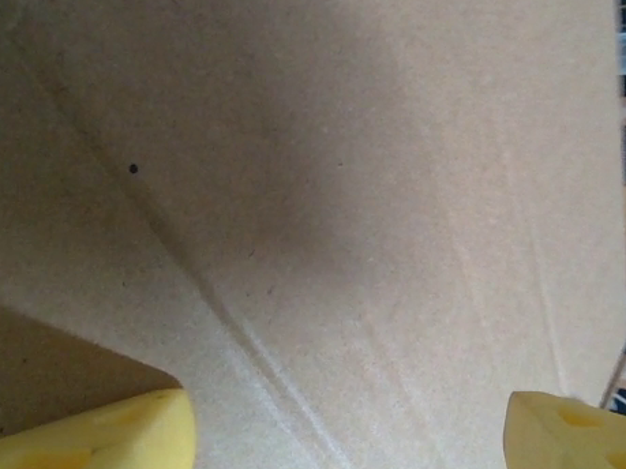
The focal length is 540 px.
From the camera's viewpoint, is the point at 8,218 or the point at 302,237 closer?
the point at 8,218

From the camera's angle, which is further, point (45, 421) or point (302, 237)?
point (302, 237)

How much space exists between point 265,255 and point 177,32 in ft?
0.138

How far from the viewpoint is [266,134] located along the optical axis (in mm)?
99

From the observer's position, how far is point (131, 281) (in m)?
0.084

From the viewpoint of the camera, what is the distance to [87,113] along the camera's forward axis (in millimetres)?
75

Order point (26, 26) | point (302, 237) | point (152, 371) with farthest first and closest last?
point (302, 237) → point (152, 371) → point (26, 26)

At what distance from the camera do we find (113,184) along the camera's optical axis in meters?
0.080

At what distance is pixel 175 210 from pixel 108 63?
2.4 centimetres

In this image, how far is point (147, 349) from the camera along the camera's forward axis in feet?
0.289

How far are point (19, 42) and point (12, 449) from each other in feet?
0.172

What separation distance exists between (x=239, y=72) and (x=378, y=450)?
102mm

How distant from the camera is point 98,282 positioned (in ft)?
0.265

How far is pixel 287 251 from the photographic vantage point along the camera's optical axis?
0.107 meters

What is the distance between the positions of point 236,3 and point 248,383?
0.069m

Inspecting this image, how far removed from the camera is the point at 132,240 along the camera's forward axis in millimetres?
83

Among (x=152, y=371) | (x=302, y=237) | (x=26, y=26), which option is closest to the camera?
(x=26, y=26)

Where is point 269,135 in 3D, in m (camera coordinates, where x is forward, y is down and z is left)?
(0.099, -0.018, 0.008)

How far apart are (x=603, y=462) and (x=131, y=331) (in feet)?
0.225

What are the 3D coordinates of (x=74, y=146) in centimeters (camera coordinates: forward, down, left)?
(7.5, -1.2, 3.3)

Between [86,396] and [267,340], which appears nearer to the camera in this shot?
[86,396]

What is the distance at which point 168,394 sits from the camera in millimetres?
89

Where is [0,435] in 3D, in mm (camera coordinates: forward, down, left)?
(76, 27, 42)
